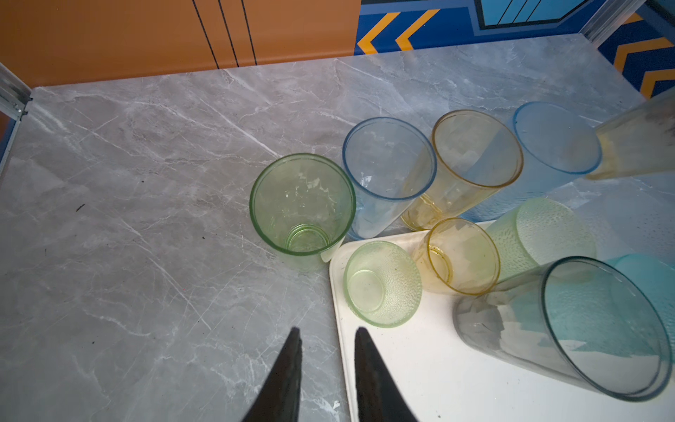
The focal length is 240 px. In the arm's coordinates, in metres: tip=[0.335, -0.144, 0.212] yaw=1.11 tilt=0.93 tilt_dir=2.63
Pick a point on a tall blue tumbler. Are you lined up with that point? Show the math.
Tall blue tumbler: at (559, 141)
Going straight down, the gripper lands at: (315, 337)
Offset right in the image ≈ 0.250 m
Offset up in the image ≈ 0.170 m
Image right, in the arm's axes = (cos(yaw), sin(yaw)) = (cos(1.11), sin(1.11)) = (0.445, 0.896)
Image up, in the arm's axes = (-sin(yaw), cos(yaw)) = (-0.896, 0.445)
Move = offset right × image right + offset up × image up = 0.250 × (0.445, 0.896) + 0.170 × (-0.896, 0.445) = (-0.041, 0.300) m
Target = tip + move = (0.335, -0.144) + (-0.041, 0.300) = (0.294, 0.156) m
Length of the move = √((-0.041)² + 0.300²) = 0.303 m
Lined up (within 0.02 m)? 0.303 ≥ 0.02, so no
